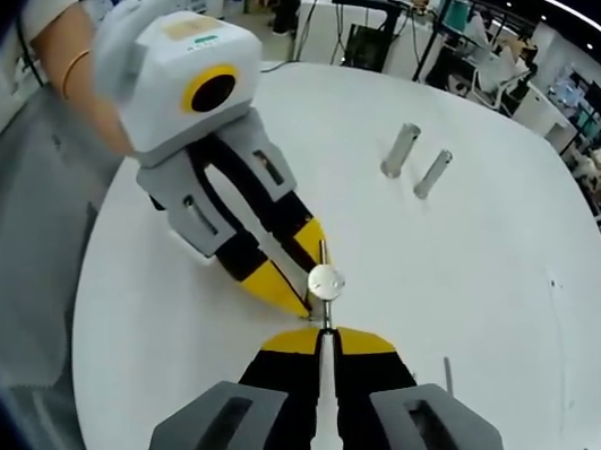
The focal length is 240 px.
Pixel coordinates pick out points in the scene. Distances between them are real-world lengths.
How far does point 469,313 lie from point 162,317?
267mm

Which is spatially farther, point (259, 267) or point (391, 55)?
point (391, 55)

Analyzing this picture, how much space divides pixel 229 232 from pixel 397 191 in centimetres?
18.8

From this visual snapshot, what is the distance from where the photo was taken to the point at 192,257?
7.24 inches

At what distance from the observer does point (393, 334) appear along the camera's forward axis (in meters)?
0.164

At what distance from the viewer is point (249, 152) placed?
0.137 meters

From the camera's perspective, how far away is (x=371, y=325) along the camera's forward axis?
16.8cm

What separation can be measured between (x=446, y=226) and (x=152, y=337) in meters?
0.296

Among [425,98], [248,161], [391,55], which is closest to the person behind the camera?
[248,161]

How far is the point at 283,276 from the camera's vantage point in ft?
0.442

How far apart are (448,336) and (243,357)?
6.64 inches

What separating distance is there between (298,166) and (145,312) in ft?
0.659

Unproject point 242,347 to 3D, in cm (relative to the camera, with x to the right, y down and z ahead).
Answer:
(-4.3, 8.7, 15.2)

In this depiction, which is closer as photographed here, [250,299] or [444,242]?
[250,299]

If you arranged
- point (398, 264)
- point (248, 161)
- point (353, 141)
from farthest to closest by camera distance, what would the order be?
point (353, 141), point (398, 264), point (248, 161)

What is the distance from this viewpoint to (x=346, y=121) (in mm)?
297

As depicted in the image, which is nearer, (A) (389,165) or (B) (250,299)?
(B) (250,299)

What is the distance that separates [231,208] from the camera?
0.211 m

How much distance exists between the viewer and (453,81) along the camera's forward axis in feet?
4.969

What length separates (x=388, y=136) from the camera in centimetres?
29.2

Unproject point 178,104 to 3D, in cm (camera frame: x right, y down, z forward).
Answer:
(-5.0, -4.7, 7.8)

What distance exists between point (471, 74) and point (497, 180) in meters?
1.903

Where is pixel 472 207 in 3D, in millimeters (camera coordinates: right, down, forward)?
(213, -22, 242)
